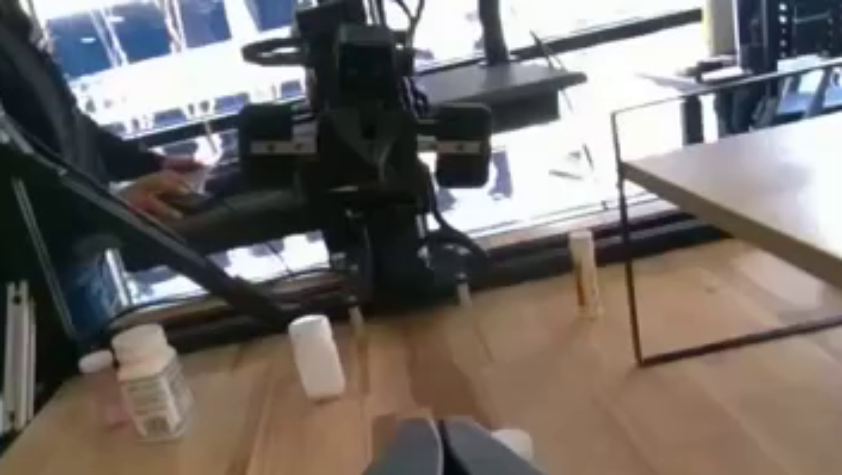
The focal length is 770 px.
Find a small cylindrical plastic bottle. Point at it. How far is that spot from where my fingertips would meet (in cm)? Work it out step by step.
Where the fingertips would meet: at (449, 448), depth ≈ 10.9 cm
Small cylindrical plastic bottle: at (158, 399), depth ≈ 58.5 cm
Forward = object depth − fingertip depth = 58.5 − 10.9 = 47.6 cm
Right of the fingertips ≈ -17.4 cm
Down from the fingertips ≈ 4.4 cm
Straight-line distance = √(forward² + right² + down²) = √(47.6² + (-17.4)² + 4.4²) = 50.9 cm
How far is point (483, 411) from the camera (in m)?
0.534
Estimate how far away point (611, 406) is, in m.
0.504
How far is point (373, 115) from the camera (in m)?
0.577
